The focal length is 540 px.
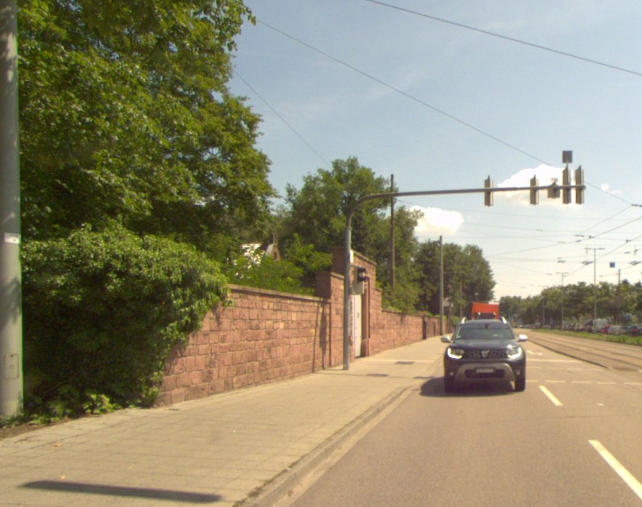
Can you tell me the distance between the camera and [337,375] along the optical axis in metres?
16.2

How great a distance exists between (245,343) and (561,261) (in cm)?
2638

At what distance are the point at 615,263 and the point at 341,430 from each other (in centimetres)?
2921

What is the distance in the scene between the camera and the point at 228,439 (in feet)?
24.1

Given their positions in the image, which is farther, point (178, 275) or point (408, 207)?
point (408, 207)

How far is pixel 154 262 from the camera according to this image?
8.73 metres

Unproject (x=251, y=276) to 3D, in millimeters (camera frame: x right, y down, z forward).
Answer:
(-1709, 691, 16587)

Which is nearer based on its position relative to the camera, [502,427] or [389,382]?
[502,427]

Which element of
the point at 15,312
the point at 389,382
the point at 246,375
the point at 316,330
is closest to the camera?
the point at 15,312

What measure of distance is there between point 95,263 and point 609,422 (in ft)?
25.8

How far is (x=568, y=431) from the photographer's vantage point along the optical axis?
7.06 metres

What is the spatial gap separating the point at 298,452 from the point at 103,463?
6.50 feet

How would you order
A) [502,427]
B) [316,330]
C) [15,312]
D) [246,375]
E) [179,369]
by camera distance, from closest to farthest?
[502,427], [15,312], [179,369], [246,375], [316,330]

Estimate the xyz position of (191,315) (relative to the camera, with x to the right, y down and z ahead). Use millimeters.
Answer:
(-1798, 981, 9063)

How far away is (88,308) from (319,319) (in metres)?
8.39

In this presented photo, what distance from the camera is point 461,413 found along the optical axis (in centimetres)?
939

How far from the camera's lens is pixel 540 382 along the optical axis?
43.3 ft

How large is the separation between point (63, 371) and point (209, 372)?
2.18 m

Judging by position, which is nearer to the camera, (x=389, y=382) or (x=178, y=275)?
(x=178, y=275)

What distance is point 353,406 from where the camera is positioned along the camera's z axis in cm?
998

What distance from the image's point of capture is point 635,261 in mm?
30664

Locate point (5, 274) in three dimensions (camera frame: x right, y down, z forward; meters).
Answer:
(-3.61, 0.34, 7.99)

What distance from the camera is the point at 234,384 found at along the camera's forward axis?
1112 centimetres
